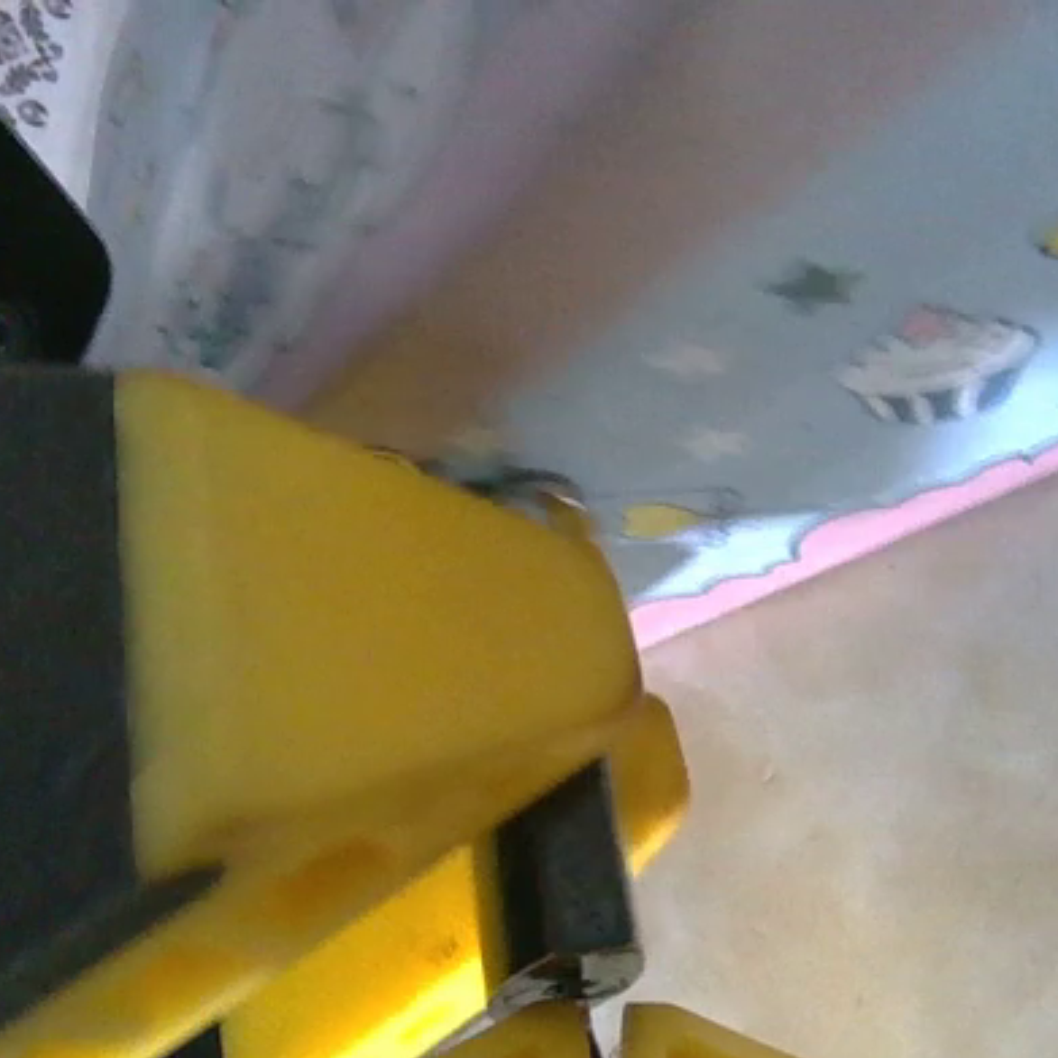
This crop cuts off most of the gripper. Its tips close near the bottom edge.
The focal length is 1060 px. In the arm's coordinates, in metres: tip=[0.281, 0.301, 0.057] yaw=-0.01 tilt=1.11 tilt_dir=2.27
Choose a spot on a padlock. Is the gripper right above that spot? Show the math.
Padlock: at (569, 875)
Where the gripper would land: (912, 1030)
Offset right in the picture: about 0.012 m, ignoring height (the point only appears left of the landing spot because of the viewpoint)
Offset up in the picture: about 0.014 m
Picture right, in the arm's axes = (cos(yaw), sin(yaw)) = (cos(-0.01), sin(-0.01)) = (1.000, -0.010)
Picture up, in the arm's axes = (-sin(yaw), cos(yaw)) = (0.010, 1.000)
Move = offset right * picture right + offset up * picture up = 0.012 * (1.000, -0.010) + 0.014 * (0.010, 1.000) = (0.012, 0.014) m
Target = tip + move = (0.281, 0.301) + (0.012, 0.014) = (0.293, 0.315) m
Distance to move = sqrt(0.012^2 + 0.014^2) = 0.018 m
Lined up (within 0.02 m)? 0.018 < 0.02, so yes
